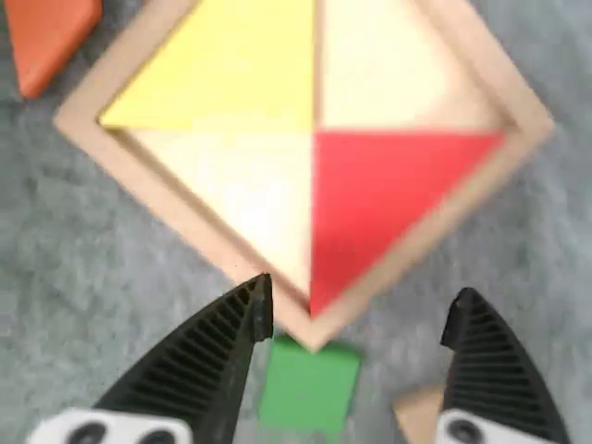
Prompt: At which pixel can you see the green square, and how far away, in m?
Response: (310, 388), 0.168 meters

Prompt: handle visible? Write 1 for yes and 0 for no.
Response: 0

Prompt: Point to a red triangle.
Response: (388, 194)

